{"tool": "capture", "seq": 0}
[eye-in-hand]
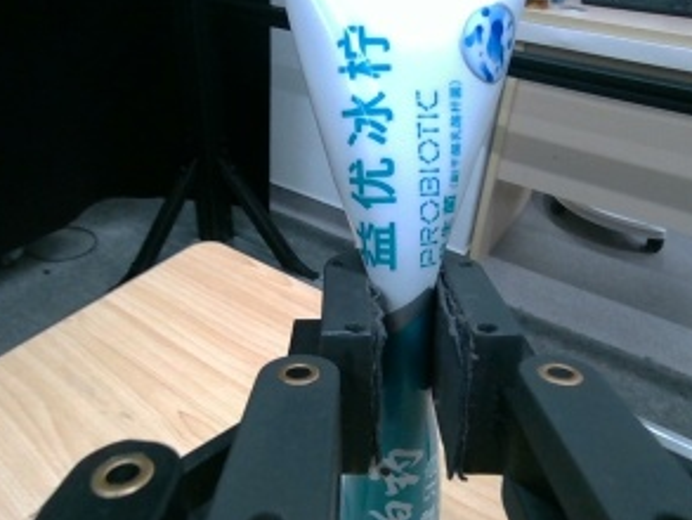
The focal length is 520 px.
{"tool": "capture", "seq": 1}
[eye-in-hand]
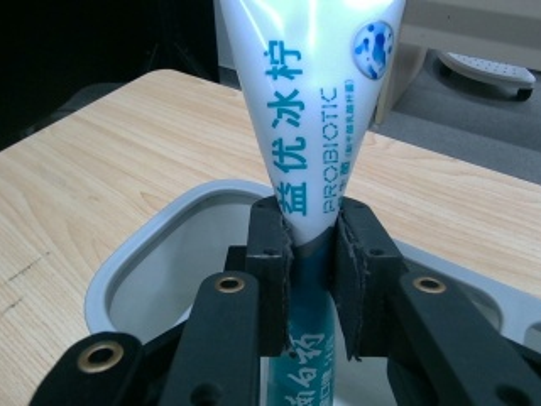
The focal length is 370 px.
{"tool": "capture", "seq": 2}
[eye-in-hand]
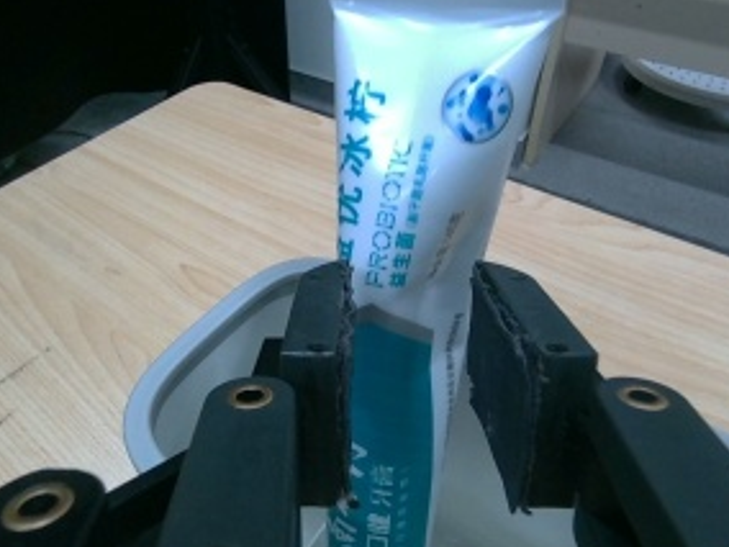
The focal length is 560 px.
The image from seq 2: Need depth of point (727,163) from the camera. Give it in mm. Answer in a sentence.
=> Point (727,163) sits 1418 millimetres from the camera.
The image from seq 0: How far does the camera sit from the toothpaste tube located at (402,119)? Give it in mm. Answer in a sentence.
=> The toothpaste tube located at (402,119) sits 77 millimetres from the camera.
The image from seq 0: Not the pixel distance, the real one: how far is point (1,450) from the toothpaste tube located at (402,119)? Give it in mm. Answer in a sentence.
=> Point (1,450) and the toothpaste tube located at (402,119) are 402 millimetres apart.
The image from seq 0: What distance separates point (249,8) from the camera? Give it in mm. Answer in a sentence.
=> Point (249,8) sits 1175 millimetres from the camera.
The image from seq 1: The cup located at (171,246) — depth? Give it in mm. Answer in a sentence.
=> Relative to the camera, the cup located at (171,246) sits at a depth of 140 millimetres.
